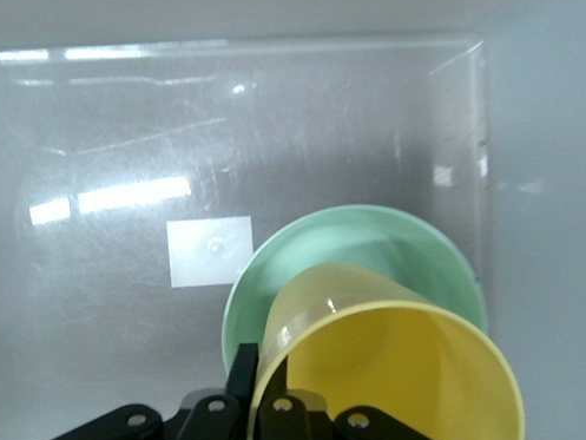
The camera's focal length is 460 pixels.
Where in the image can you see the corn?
corn not found
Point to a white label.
211,250
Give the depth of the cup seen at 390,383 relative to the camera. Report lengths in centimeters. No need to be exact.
20 centimeters
